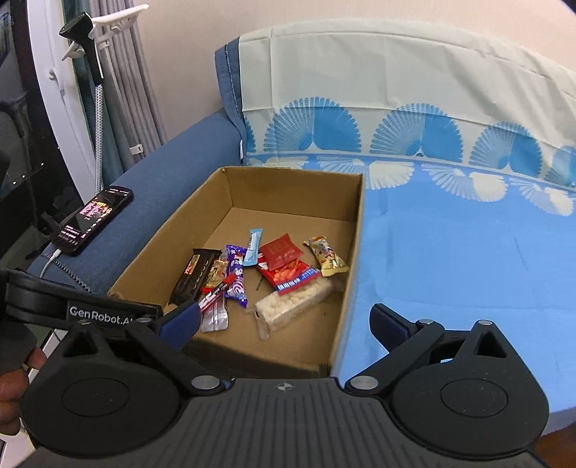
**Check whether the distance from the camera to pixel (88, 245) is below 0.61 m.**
Yep

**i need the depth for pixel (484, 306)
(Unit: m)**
Approximately 0.344 m

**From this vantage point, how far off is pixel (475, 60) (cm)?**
Approximately 46.1 cm

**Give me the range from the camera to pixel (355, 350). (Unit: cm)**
Approximately 33.7 cm

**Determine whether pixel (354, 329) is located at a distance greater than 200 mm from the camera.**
Yep

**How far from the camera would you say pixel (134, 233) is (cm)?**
Approximately 37.8 cm

